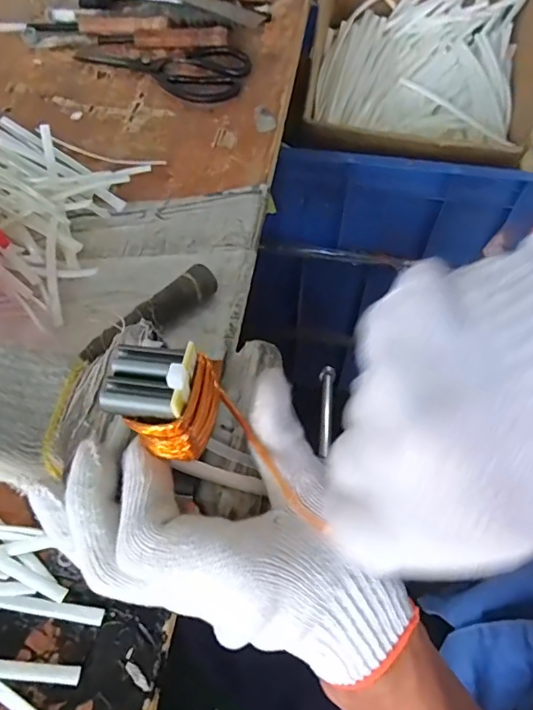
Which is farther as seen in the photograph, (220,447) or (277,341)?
(277,341)

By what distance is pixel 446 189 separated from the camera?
2.355 feet

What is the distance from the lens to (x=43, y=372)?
0.939 feet

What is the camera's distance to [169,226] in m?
0.506

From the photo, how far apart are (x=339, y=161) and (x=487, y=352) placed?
0.619 meters

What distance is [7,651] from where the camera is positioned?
0.309m

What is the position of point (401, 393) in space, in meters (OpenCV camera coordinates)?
(0.040, 0.011, 0.150)

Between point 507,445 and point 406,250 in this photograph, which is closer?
point 507,445

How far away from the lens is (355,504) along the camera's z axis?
170mm

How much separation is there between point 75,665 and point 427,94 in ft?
2.966

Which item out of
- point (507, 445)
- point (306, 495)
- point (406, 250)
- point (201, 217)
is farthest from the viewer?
point (406, 250)

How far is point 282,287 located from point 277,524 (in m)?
0.853

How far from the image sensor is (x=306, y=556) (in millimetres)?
212

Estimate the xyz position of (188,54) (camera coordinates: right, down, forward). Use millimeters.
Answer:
(-105, -403, 685)

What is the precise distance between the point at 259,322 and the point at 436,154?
0.491 meters

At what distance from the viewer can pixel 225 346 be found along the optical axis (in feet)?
1.427

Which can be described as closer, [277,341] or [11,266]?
[11,266]

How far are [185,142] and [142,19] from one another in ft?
0.836

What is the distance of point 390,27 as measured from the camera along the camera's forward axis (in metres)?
0.906

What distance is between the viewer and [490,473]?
13.5cm

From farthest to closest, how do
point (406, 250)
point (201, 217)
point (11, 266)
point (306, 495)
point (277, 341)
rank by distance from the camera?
point (277, 341), point (406, 250), point (201, 217), point (11, 266), point (306, 495)

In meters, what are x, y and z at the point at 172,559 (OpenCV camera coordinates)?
(-0.036, 0.079, 0.194)

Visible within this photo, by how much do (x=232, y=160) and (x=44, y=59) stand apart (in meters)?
0.353
